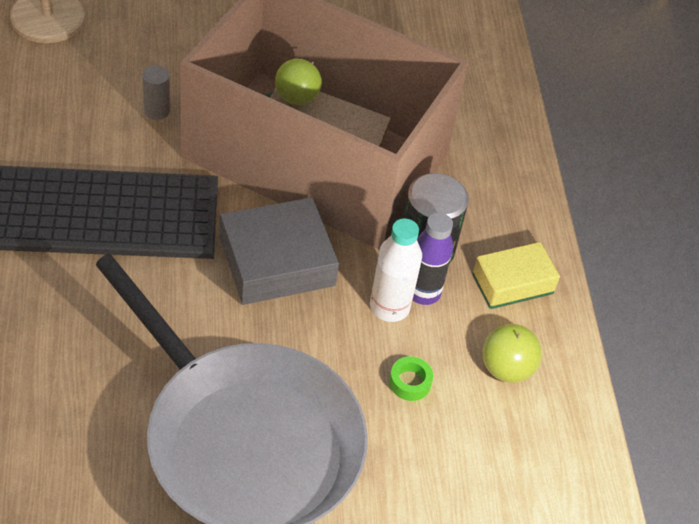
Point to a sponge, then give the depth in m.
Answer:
[515,275], 1.563 m

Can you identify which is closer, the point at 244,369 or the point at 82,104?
the point at 244,369

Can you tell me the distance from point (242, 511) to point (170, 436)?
0.119 metres

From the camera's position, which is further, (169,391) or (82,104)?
(82,104)

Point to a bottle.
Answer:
(397, 272)

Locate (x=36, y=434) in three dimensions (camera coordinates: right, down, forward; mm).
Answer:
(-348, 191, 1407)

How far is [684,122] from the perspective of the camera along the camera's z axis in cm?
289.5

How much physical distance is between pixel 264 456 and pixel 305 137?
0.389 metres

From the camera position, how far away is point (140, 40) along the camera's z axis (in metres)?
1.811

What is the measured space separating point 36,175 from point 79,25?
294mm

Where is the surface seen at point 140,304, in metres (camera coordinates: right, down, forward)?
(-0.239, 0.049, 1.453)

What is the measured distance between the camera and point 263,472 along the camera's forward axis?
4.593 ft

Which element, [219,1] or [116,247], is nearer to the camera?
[116,247]

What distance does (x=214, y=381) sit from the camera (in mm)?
1454

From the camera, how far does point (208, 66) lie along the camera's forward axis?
161.3cm

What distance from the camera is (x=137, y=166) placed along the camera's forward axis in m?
1.664

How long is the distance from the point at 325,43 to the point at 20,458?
0.672 meters

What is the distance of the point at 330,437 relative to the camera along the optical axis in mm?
1436

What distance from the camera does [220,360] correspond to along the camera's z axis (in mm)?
1449
